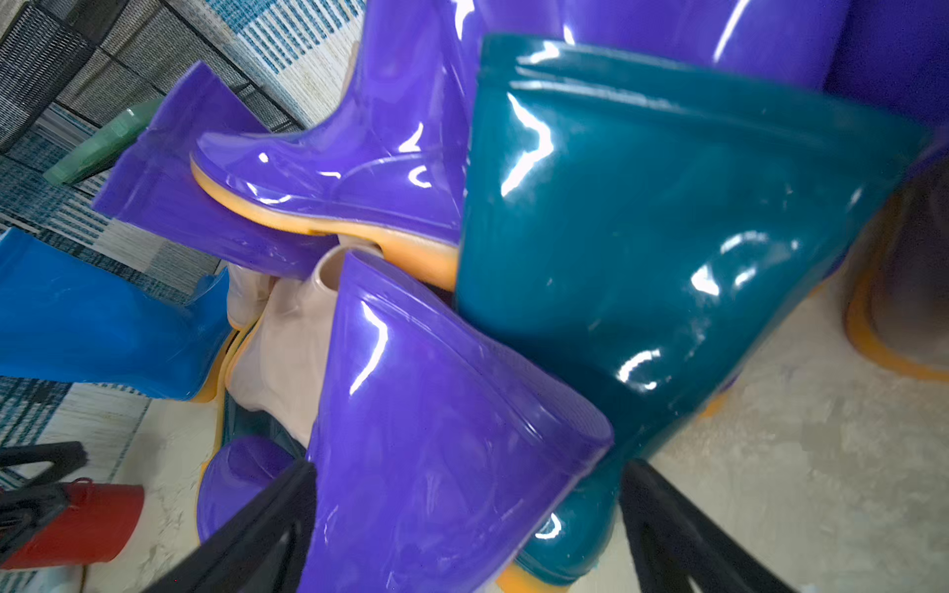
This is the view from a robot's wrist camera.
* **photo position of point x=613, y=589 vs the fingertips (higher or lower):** lower
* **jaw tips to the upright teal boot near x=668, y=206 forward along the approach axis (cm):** 6.8
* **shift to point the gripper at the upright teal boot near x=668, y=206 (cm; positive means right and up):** [7.7, 5.8]
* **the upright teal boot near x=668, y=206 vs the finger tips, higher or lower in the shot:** higher
